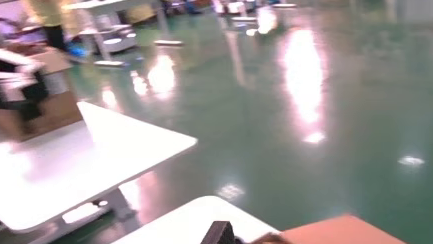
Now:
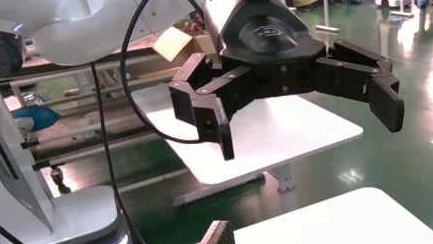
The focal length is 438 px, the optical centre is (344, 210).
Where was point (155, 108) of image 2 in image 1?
out of view
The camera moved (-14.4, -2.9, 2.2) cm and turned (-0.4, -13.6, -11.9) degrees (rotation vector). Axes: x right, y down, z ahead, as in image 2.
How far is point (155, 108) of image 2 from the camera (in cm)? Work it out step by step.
Match in image 1: out of view, so can't triangulate
Depth ≈ 185.0 cm
